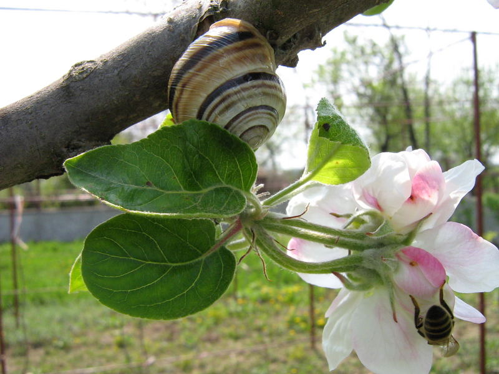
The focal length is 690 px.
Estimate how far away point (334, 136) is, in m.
0.10
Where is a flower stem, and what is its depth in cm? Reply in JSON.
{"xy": [327, 234], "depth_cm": 10.7}
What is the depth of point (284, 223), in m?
0.11
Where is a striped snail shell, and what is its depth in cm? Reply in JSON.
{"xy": [229, 81], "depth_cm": 11.1}
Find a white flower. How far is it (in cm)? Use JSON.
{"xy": [413, 188], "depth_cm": 11.6}
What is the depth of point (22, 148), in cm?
11.4
